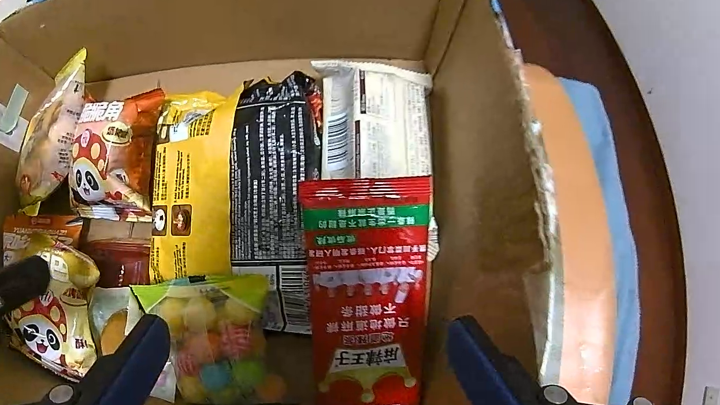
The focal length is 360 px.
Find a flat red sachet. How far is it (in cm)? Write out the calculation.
Position in the image: (367, 289)
Opposite edges: (308, 301), (428, 297)
Apparent span = √((428 - 308)² + (301 - 297)²) = 120 px
Physical span ≈ 5.9 cm
Depth = focal length · physical span / apparent span = 360 · 5.9 / 120 = 17.7 cm
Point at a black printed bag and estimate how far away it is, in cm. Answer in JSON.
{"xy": [275, 173], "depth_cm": 18.3}
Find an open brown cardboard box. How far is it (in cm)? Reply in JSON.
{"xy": [252, 0], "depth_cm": 17.7}
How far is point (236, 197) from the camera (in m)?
0.184
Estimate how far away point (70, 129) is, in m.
0.193
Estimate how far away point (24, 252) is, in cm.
17.6
